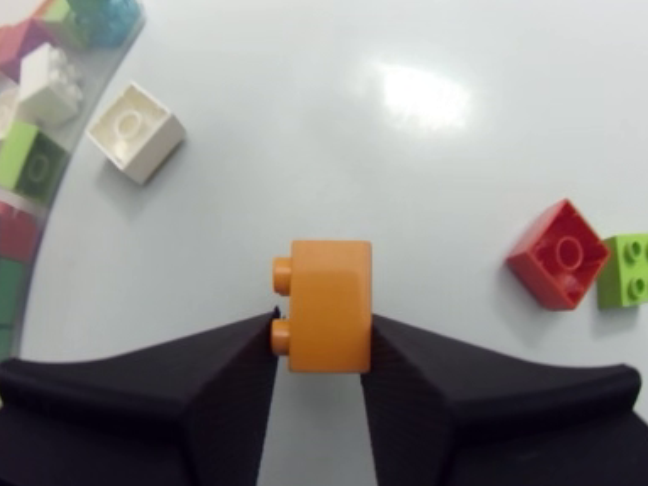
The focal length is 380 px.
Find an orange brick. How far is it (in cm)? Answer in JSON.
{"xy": [325, 290], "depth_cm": 9.5}
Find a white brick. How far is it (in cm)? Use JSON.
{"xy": [136, 129], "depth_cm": 14.6}
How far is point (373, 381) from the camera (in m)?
0.089
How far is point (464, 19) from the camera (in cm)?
17.9
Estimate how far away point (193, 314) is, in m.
0.146
